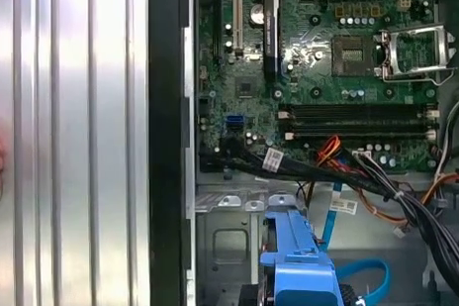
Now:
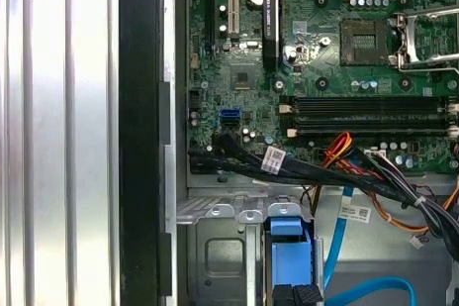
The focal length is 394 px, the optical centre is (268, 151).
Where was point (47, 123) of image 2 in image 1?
[72, 127]
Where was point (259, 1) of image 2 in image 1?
[260, 20]
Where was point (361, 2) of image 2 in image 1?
[350, 21]
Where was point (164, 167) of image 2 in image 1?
[185, 166]
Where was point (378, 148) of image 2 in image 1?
[364, 149]
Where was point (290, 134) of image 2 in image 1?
[287, 137]
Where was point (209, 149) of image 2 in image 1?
[216, 150]
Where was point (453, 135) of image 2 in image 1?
[431, 137]
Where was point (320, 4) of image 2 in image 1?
[313, 22]
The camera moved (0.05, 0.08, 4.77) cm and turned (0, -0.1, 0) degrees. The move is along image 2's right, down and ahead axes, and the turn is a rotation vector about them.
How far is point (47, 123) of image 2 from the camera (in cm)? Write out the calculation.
Same point in image 1: (72, 127)
Lens distortion: small
With the camera's turn undone = (72, 127) rotated by (0, 0.1, 0) degrees = (73, 127)
Parallax in x = 73 - 47 = 26 px
Pixels from centre = 73 - 268 = -195 px
Depth = (focal length * move right - pixels from centre * move ahead) / parallax = (394 * 0.05 - (-195) * 4.77) / 26 = (19.7 - (-930.15)) / 26 = 949.85 / 26 = 36.5 cm
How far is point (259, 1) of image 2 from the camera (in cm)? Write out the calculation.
Same point in image 1: (260, 20)
Lens distortion: small
With the camera's turn undone = (260, 20) rotated by (0, 0.1, 0) degrees = (261, 20)
Parallax in y = 20 - 1 = 19 px
Pixels from centre = 20 - 151 = -131 px
Depth = (focal length * move down - pixels from centre * move ahead) / parallax = (394 * 0.08 - (-131) * 4.77) / 19 = (31.52 - (-624.87)) / 19 = 656.39 / 19 = 34.5 cm
